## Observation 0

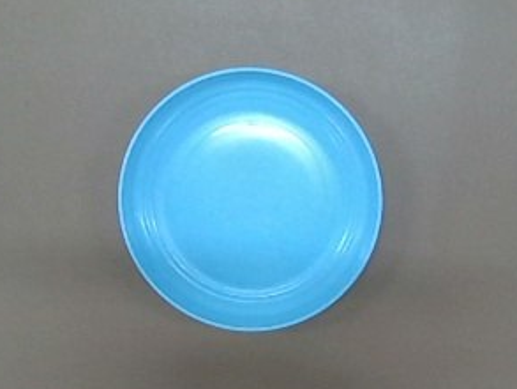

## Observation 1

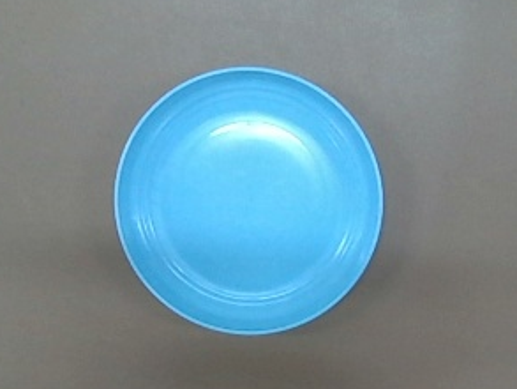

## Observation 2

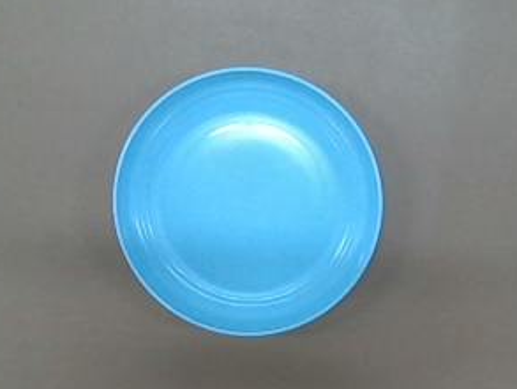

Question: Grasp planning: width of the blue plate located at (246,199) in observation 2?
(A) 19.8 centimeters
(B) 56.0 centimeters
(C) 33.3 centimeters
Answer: A

